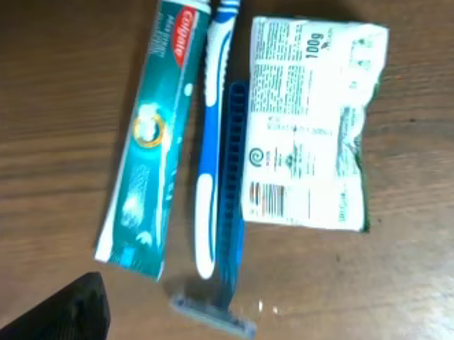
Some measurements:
> Would shoving the toothpaste tube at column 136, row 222 leftward bring it closer to the middle of the picture?
A. no B. yes
A. no
> If the toothpaste tube were slid left in the camera's view with the gripper held still, would the two get closer?
A. yes B. no
B. no
